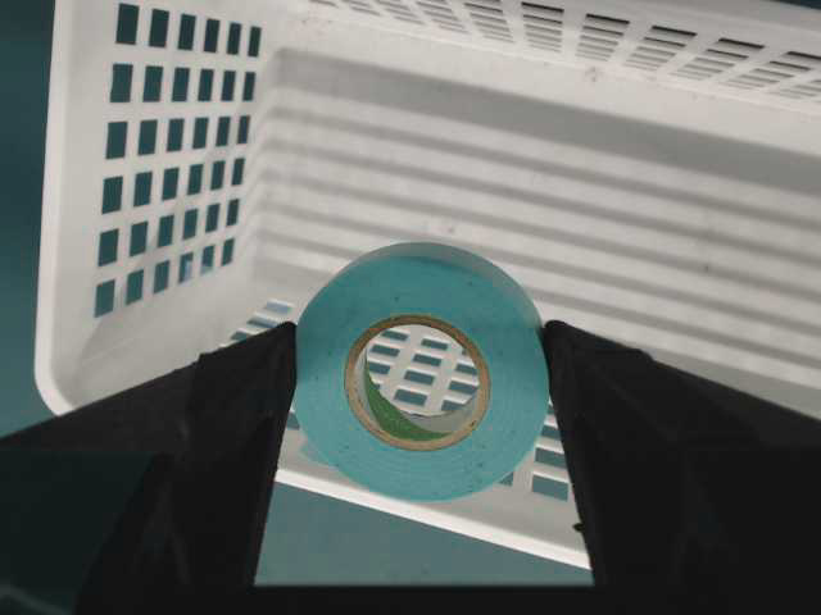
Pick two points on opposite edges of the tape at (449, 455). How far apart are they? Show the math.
Physical span ≈ 5.1 cm
Edge pixels: (421, 244), (421, 500)
Span in the image = 500 - 244 = 256 px
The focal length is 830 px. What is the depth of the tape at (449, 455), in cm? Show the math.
Distance = focal length * physical span / span in the image = 830 * 5.1 / 256 = 16.5 cm
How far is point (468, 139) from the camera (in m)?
0.311
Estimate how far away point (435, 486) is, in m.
0.165
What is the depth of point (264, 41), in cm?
30.4
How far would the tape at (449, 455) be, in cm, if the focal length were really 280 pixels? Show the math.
Distance = focal length * physical span / span in the image = 280 * 5.1 / 256 = 5.6 cm
